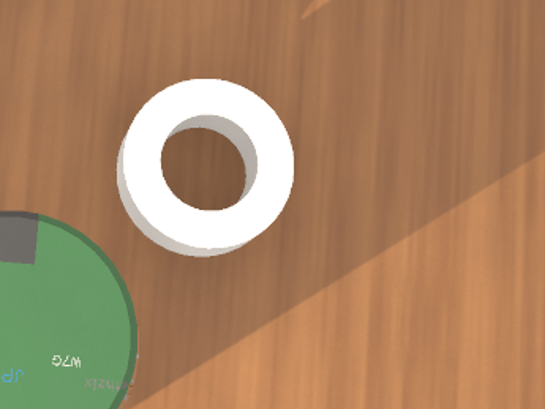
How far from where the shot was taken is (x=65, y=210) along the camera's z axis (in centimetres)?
46.9

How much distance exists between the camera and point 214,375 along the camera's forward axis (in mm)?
470

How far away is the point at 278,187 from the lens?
1.531 feet

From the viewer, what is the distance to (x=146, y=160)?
1.504 ft

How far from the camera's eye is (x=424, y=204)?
497mm

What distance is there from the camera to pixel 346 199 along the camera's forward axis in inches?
19.33
